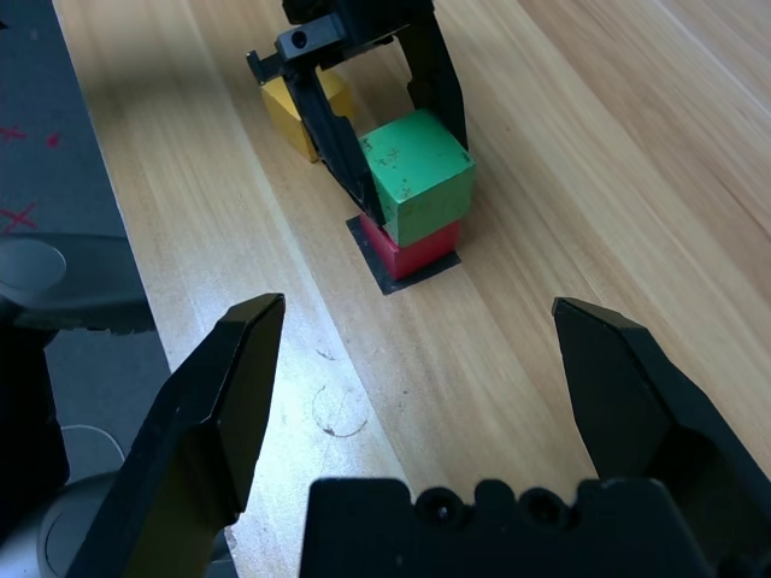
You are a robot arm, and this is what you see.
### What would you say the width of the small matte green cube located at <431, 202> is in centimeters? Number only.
4.3

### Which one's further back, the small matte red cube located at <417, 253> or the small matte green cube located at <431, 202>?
small matte red cube

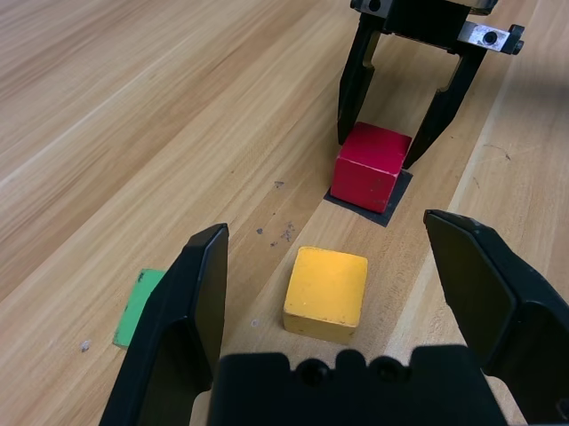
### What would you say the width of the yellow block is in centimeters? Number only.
3.9

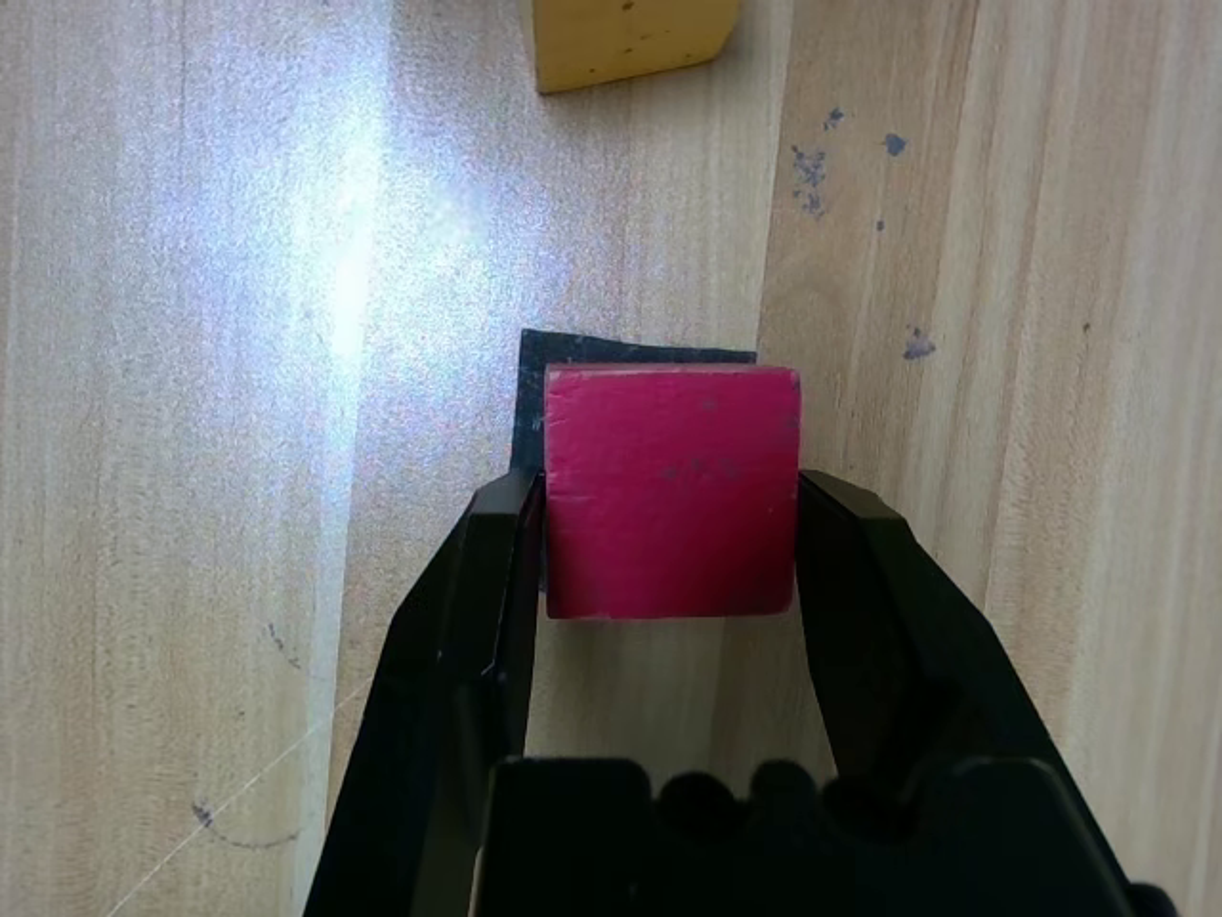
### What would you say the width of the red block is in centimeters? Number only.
3.8

